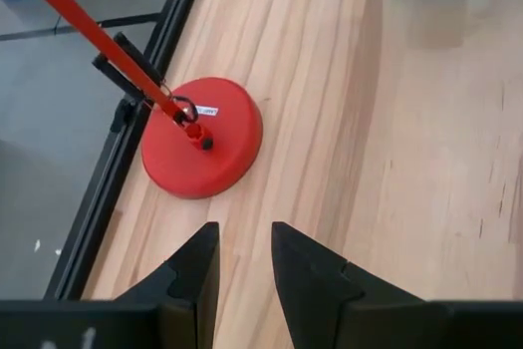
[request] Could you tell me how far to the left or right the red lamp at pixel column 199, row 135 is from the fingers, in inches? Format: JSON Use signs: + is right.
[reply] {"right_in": -1.2}
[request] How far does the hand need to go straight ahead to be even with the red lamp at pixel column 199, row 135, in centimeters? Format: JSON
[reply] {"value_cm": 23.1}
